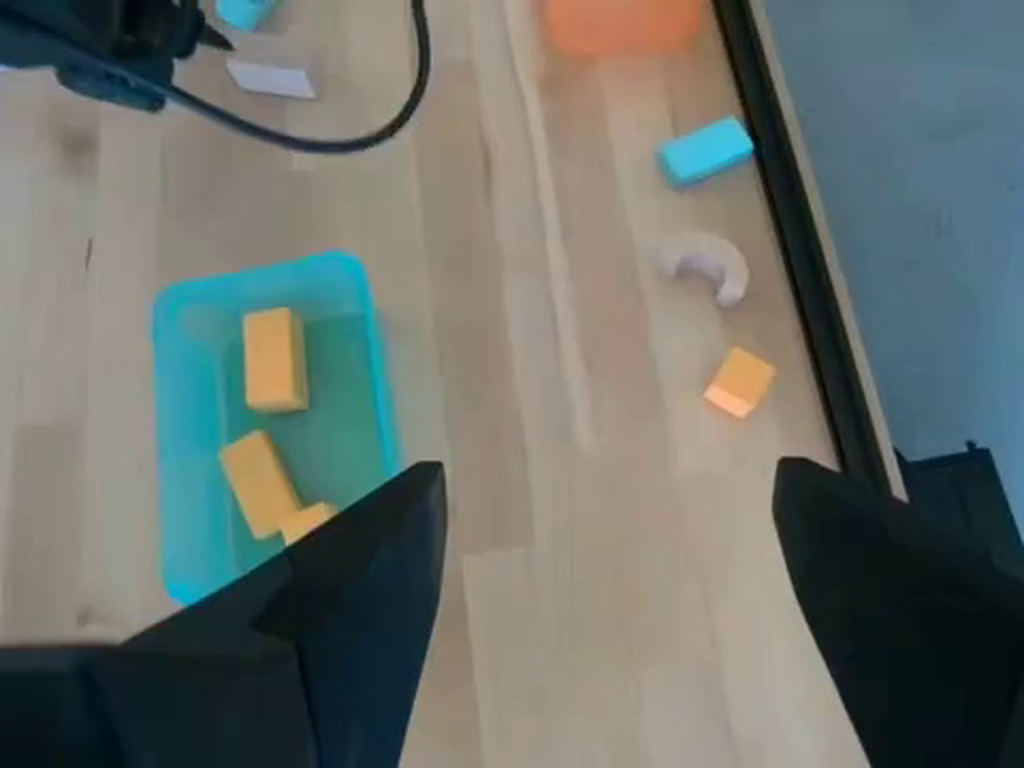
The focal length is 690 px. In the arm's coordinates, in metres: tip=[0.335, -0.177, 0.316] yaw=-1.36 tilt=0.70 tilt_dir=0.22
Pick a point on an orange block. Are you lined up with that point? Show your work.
Orange block: at (739, 385)
Spot straight below the gripper: (567, 593)
Error right in the image ≈ 0.105 m
Error up in the image ≈ 0.120 m
Image right, in the arm's axes = (cos(yaw), sin(yaw)) = (cos(-1.36), sin(-1.36)) = (0.209, -0.978)
Image up, in the arm's axes = (-sin(yaw), cos(yaw)) = (0.978, 0.209)
Move = error right × image right + error up × image up = 0.105 × (0.209, -0.978) + 0.120 × (0.978, 0.209) = (0.139, -0.078) m
Target = tip + move = (0.335, -0.177) + (0.139, -0.078) = (0.474, -0.255) m
Distance to move = √(0.139² + (-0.078)²) = 0.159 m
Lined up (within 0.02 m)? 0.159 ≥ 0.02, so no
